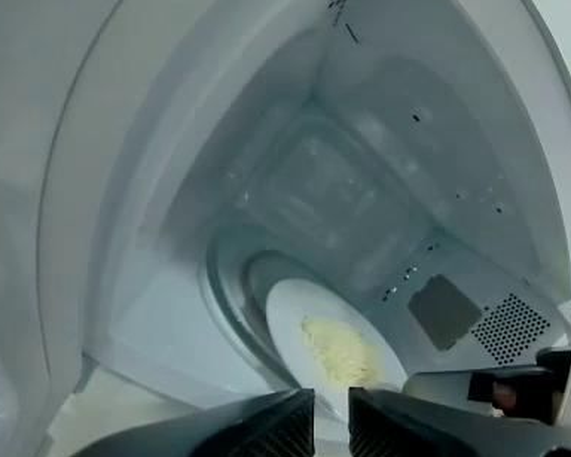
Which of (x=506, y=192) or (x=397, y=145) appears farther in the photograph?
(x=397, y=145)

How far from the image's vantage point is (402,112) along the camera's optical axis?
0.596 ft

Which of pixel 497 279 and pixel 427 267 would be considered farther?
pixel 427 267

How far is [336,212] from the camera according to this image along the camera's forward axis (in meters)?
0.343

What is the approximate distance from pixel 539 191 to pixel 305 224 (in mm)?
297

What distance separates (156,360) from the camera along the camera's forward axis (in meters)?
0.099

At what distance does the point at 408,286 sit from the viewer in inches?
12.14

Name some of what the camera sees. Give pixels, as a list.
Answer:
- white plate (335, 353)

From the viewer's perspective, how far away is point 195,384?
10.1 cm

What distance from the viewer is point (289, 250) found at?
31.4cm

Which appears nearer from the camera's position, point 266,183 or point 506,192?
point 506,192

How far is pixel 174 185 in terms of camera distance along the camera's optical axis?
0.308 feet

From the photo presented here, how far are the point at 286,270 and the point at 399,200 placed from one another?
209 millimetres

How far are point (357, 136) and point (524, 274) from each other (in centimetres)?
25.8

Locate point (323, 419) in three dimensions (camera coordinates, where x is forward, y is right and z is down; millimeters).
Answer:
(115, 20, 127)

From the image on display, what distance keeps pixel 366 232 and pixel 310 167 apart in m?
0.136

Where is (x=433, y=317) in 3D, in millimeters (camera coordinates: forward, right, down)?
(232, 190, 111)

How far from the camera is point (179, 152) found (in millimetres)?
81
